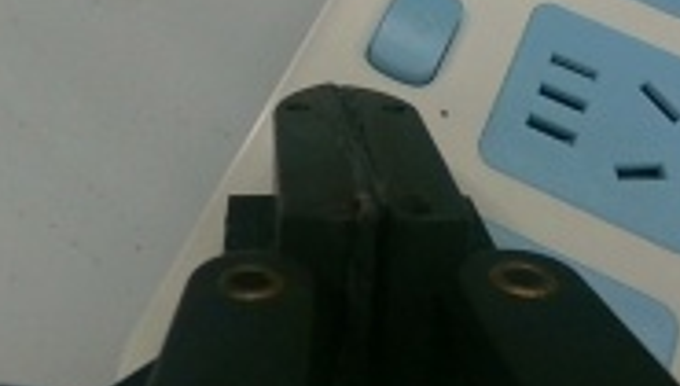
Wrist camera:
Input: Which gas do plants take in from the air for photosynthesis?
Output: Plants take in carbon dioxide for photosynthesis.
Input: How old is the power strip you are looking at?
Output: I can't tell the power strip's age from this photo.
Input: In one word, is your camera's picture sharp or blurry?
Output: Blurry
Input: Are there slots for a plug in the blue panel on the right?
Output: Yes, the blue panel has several dark slots for a plug.
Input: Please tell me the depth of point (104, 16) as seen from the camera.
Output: 0.156 m
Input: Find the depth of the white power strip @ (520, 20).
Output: 0.132 m
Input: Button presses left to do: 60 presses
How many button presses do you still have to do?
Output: I still have 60 presses to do.
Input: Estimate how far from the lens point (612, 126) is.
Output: 0.126 m
